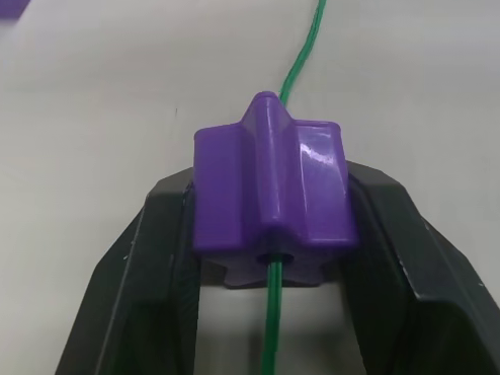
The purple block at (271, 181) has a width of 0.030 m.
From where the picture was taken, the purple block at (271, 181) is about 0.070 m away.
